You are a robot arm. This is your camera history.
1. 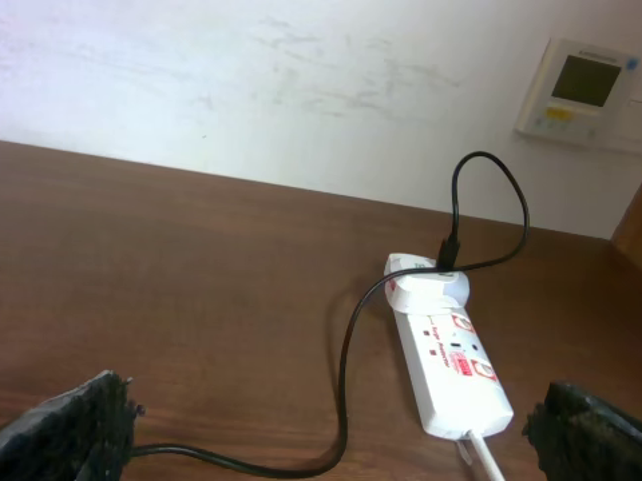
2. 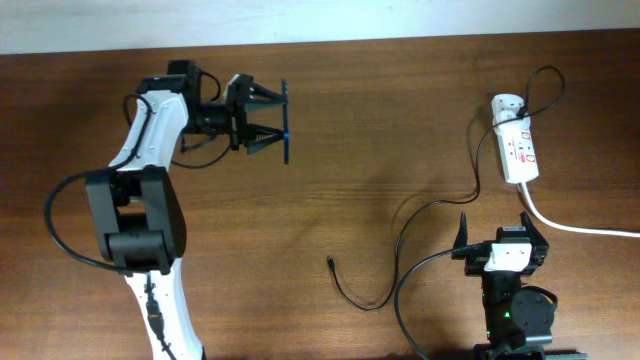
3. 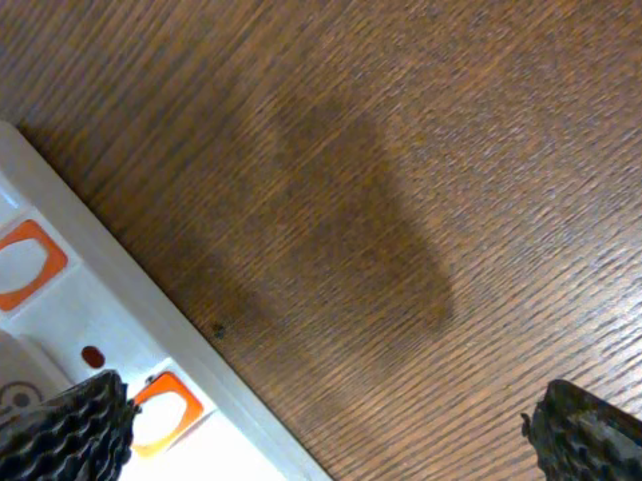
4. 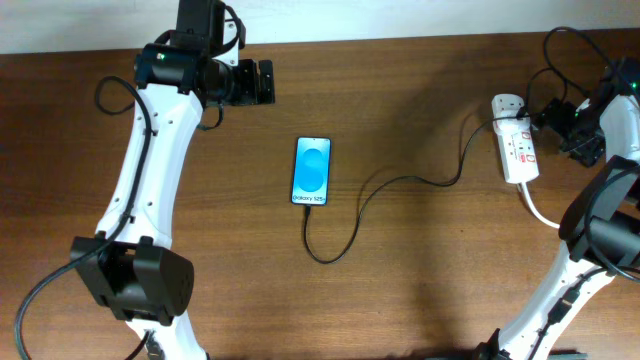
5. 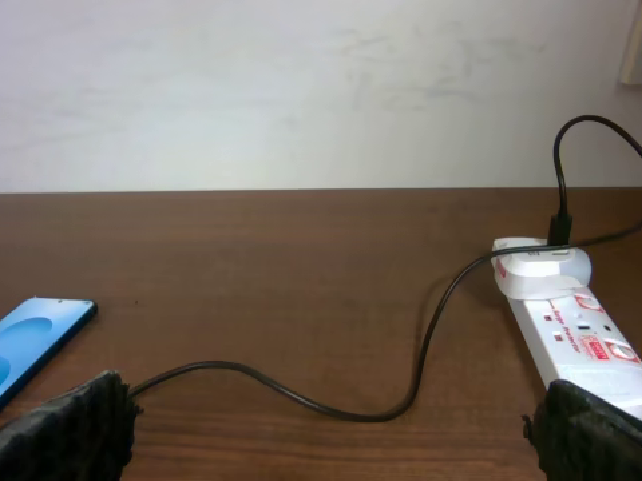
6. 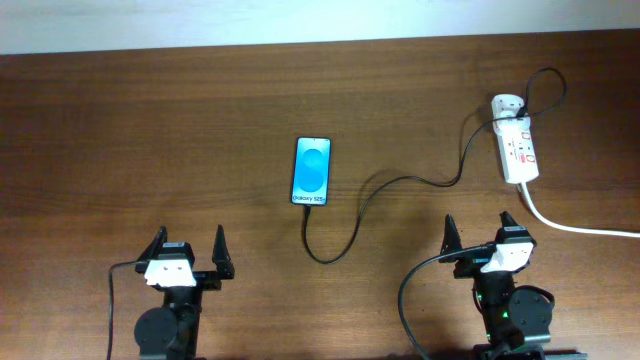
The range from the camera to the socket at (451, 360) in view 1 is 329mm.
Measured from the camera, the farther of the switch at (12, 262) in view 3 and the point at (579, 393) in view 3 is the switch at (12, 262) in view 3.
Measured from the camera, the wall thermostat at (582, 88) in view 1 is 581mm away.
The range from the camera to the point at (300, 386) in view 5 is 316mm.
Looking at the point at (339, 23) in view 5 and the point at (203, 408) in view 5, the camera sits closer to the point at (203, 408) in view 5.
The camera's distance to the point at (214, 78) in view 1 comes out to 553mm.
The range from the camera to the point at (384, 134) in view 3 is 118mm.
